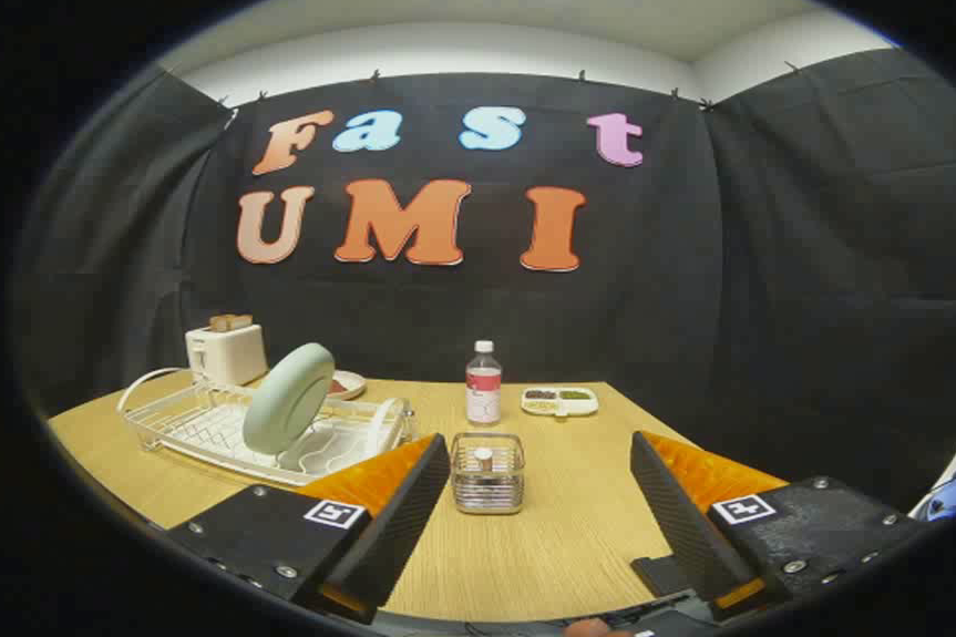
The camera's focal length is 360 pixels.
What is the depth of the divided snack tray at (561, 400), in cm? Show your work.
True size: about 15.4 cm
Edges: (521, 402), (598, 402)
Size in the image = 598 - 521 = 77 px
Distance from the camera = focal length * true size / size in the image = 360 * 15.4 / 77 = 72.0 cm
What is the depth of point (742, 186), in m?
0.876
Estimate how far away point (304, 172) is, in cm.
86.1
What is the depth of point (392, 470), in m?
0.106
